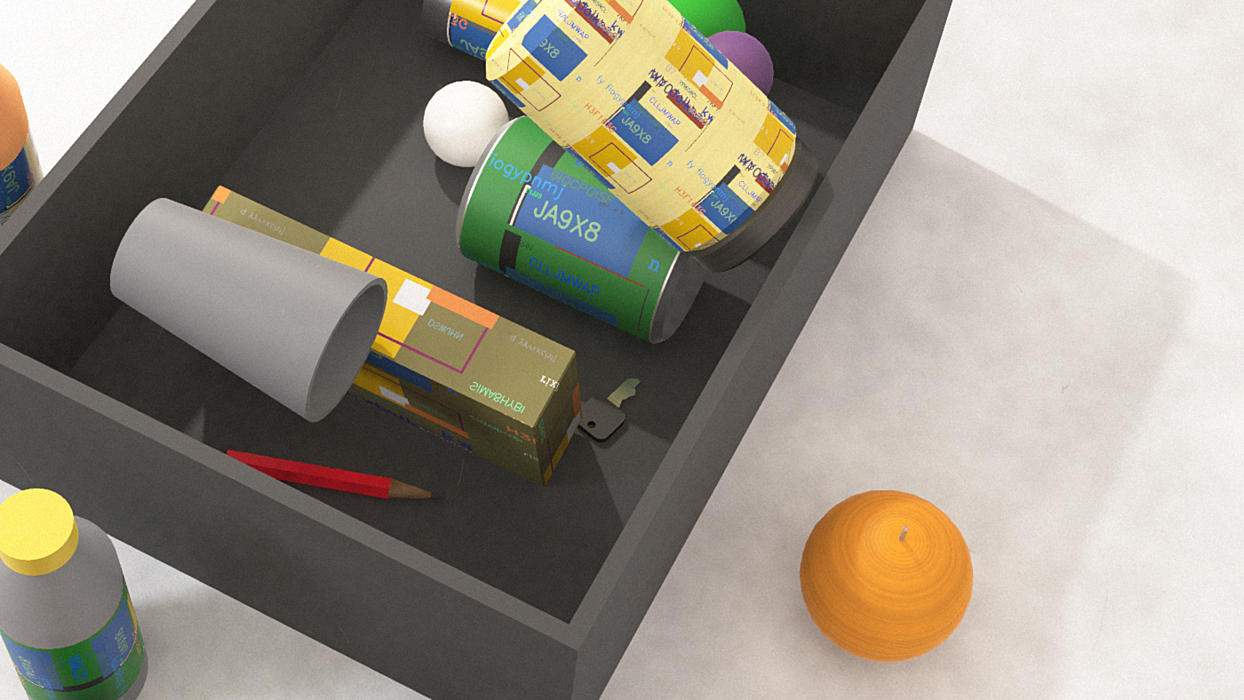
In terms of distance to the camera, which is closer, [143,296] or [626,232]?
[143,296]

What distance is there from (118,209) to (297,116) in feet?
0.47

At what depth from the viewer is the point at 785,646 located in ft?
2.96

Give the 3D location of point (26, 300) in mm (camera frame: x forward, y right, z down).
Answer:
(877, -258, -21)

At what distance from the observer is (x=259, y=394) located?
0.95 meters

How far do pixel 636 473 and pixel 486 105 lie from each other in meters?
0.20

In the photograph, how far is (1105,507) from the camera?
952 mm

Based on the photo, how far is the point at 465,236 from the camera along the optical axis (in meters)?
0.95

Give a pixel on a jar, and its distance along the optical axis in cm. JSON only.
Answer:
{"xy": [657, 121], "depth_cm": 84.5}

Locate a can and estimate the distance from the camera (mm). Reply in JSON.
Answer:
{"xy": [571, 236], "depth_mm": 931}

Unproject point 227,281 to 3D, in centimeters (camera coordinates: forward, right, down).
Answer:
(82.0, -16.0, -2.8)

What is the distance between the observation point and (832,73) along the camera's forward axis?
1.05 meters

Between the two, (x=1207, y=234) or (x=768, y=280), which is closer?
(x=768, y=280)

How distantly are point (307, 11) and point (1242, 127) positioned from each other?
0.50 meters

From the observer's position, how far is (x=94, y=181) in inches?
34.96

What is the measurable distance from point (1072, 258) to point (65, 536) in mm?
529

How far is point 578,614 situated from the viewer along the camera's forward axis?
771 millimetres

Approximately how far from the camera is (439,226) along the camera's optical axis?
1.01m

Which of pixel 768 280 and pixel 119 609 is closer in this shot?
pixel 119 609
